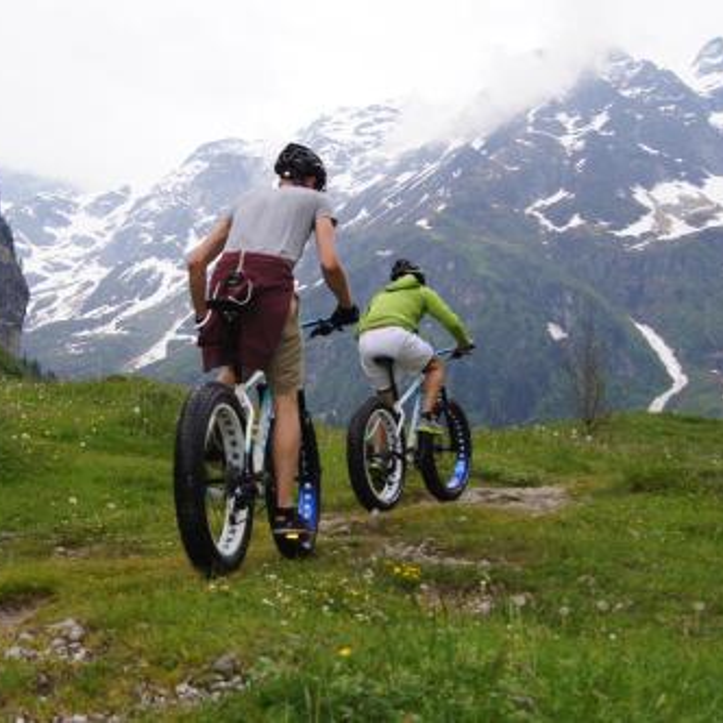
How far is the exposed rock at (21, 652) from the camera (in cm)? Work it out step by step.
Edges: (5, 650), (37, 656)
Real span ≈ 23.5 cm
Span in pixels = √((37 − 5)² + (656 − 650)²) = 33 px
Focal length ≈ 1050 px
Distance from the camera = focal length × real span / span in pixels = 1050 × 23.5 / 33 = 747.7 cm
